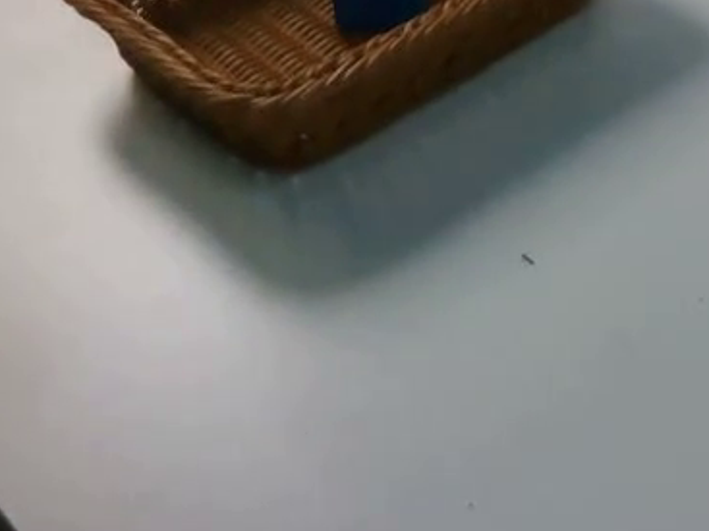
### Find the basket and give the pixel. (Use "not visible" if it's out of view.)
[286, 126]

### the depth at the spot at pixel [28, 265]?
0.570 metres.

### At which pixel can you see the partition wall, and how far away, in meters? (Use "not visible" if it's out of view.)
not visible

